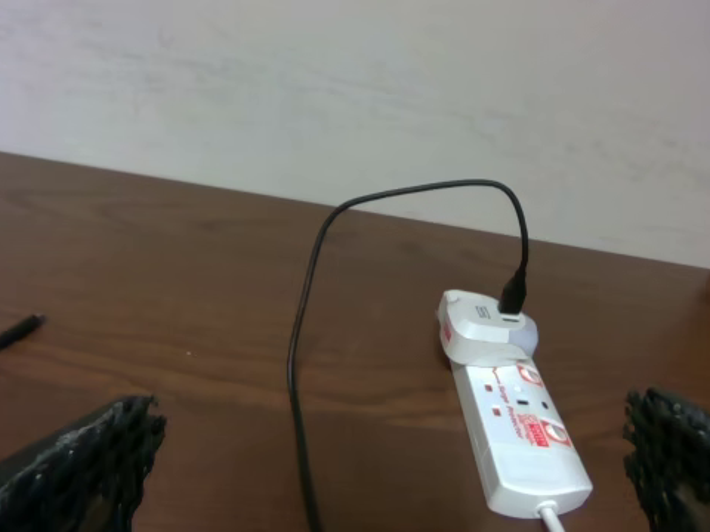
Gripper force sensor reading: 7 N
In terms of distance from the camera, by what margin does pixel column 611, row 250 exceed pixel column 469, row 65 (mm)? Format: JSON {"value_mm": 117}
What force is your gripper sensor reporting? 7 N
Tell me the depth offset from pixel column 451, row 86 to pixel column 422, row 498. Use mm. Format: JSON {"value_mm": -272}
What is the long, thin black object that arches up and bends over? A cable
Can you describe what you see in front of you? A white power strip with red markings lies on a brown wood-grain surface, with a plug-in adapter at its far end and a black cable connected to it. A pale wall rises behind the surface, and the tip of a thin dark object shows at the left edge. Black, ridged gripper fingers are visible at the lower left and right.
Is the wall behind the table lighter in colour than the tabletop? Yes, the wall is paler than the brown tabletop.
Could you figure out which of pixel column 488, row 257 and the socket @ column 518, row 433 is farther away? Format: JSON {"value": "pixel column 488, row 257"}
